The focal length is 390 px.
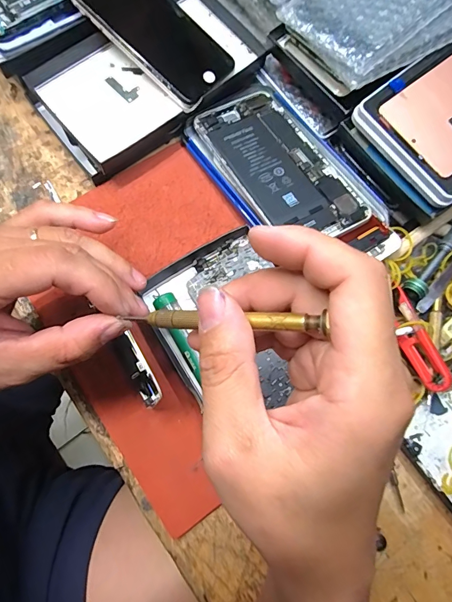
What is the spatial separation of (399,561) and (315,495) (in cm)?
19.5

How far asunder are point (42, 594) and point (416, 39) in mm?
535

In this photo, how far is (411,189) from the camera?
289 millimetres

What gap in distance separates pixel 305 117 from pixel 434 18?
10.8 centimetres

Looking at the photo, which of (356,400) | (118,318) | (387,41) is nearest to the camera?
(356,400)

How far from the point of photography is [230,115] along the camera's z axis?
1.097ft

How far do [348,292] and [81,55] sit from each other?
32.4 centimetres

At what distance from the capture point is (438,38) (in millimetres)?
286

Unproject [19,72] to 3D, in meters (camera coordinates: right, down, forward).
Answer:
(-0.164, -0.182, 0.301)

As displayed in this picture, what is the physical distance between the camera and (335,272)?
0.436ft

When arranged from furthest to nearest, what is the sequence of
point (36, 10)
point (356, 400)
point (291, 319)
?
point (36, 10), point (291, 319), point (356, 400)

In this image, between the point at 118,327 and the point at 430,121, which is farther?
the point at 430,121

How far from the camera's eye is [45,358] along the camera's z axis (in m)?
0.20

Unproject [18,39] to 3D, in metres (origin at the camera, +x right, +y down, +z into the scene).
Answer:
(-0.167, -0.211, 0.305)

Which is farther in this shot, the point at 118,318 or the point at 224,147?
the point at 224,147

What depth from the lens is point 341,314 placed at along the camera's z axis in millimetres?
130

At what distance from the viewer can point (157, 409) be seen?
0.917 feet

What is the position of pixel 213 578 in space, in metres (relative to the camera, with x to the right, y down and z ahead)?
(-0.009, 0.184, 0.261)

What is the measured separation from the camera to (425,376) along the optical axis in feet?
0.91

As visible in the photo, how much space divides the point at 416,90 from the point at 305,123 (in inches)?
3.41

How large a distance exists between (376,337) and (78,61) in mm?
337

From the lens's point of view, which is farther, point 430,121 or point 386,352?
point 430,121

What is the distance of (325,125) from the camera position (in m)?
0.34
